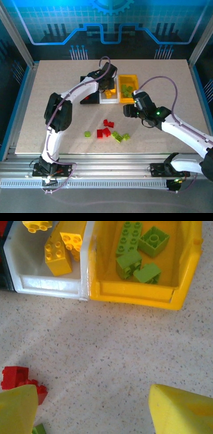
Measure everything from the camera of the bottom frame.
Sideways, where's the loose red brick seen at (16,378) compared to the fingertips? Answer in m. 0.10 left
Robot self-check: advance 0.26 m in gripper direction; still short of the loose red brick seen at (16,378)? No.
